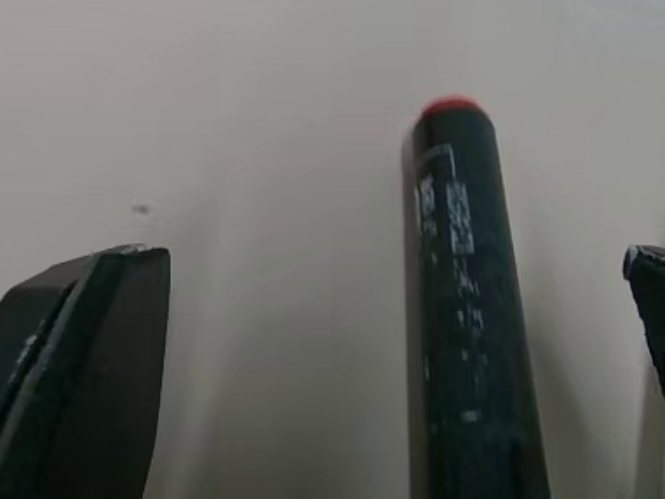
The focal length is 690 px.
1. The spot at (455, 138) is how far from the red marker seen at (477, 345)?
50 mm
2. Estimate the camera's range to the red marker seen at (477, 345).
117 mm
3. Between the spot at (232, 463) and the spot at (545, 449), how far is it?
57 mm
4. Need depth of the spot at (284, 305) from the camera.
139 mm
